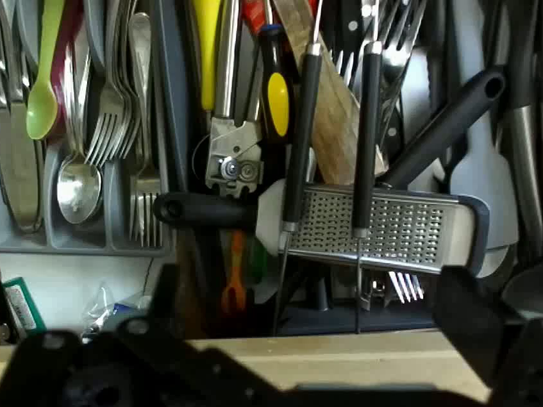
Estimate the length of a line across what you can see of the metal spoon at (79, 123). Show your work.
Real size ≈ 17.6 cm
Endpoints: (79, 31), (79, 223)
Size in pixels = 223 - 31 = 192 px
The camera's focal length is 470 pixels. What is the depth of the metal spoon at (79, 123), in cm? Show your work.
Distance from the camera = focal length · real size / size in pixels = 470 · 17.6 / 192 = 43.1 cm
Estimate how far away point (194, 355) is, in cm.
9.6
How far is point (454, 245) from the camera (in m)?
0.369
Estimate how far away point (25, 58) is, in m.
0.442
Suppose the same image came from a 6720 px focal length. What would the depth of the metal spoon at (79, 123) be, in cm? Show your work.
Distance from the camera = focal length · real size / size in pixels = 6720 · 17.6 / 192 = 616.0 cm
